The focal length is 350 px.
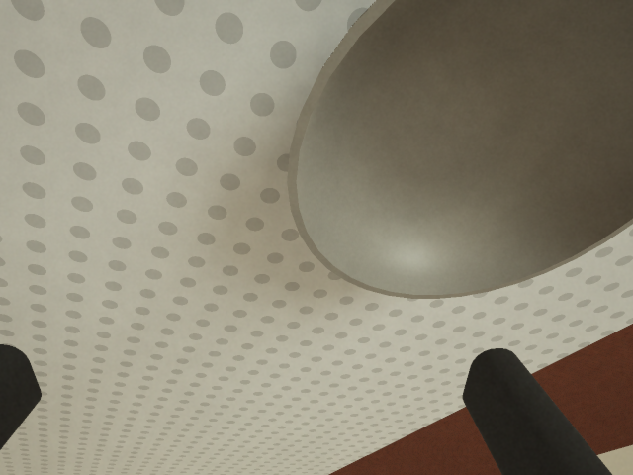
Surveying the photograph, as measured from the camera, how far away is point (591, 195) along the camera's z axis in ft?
0.496

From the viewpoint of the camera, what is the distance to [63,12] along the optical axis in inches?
4.20

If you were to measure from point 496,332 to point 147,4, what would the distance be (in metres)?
0.294

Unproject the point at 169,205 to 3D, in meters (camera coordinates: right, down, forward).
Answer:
(-0.071, -0.015, 0.164)

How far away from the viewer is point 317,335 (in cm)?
26.0

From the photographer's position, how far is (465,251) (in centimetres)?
17.3

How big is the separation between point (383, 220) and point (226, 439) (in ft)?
1.224

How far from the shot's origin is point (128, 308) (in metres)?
0.216

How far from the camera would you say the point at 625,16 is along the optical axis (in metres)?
0.112

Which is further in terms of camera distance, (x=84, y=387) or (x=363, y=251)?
(x=84, y=387)

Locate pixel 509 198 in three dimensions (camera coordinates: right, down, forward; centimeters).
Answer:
(8.8, -1.8, 16.7)

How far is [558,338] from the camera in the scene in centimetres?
29.3

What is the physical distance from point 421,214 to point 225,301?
130 mm

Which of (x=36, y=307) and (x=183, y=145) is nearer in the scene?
(x=183, y=145)

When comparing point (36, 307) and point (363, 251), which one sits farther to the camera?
point (36, 307)

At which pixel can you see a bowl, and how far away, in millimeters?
[496, 137], 151 millimeters

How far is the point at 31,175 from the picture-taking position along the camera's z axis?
0.476 feet

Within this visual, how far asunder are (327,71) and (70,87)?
0.098 metres
